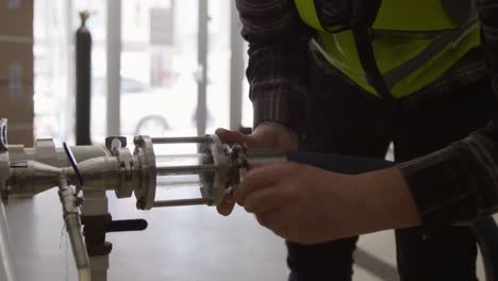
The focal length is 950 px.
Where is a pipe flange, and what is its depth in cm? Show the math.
Location: (145, 172)
Opposite edges: (144, 136), (146, 209)
Span in the image = √((146 − 144)² + (209 − 136)²) = 73 px
Physical span ≈ 10.2 cm
Distance from the camera = focal length × physical span ÷ span in the image = 950 × 10.2 ÷ 73 = 132.7 cm
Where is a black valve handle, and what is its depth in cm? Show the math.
Location: (72, 162)
Opposite edges: (64, 143), (82, 184)
Span in the image = √((82 − 64)² + (184 − 143)²) = 45 px
Physical span ≈ 6.3 cm
Distance from the camera = focal length × physical span ÷ span in the image = 950 × 6.3 ÷ 45 = 133.0 cm
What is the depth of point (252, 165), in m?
1.382
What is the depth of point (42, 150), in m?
1.362
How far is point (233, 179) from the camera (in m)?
1.383
